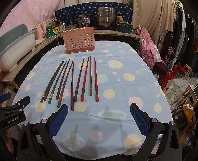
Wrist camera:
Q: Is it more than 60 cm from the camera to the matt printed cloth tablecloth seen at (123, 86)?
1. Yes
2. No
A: 2.
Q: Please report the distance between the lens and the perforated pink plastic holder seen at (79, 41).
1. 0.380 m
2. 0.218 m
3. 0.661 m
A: 1.
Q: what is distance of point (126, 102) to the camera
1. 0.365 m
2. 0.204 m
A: 2.
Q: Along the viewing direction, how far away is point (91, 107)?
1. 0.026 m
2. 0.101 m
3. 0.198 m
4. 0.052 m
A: 3.
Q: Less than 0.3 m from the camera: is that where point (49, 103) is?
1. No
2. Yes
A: 2.
